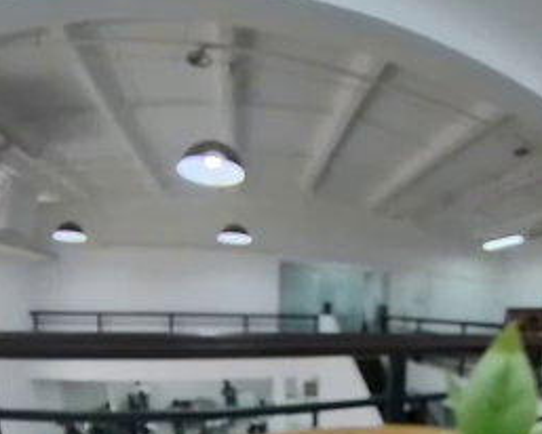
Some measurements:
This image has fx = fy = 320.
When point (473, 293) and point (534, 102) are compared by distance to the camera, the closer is point (534, 102).
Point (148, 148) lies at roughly 5.50 metres from the camera.
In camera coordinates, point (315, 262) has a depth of 6.66 metres.
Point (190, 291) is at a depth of 6.33 metres.
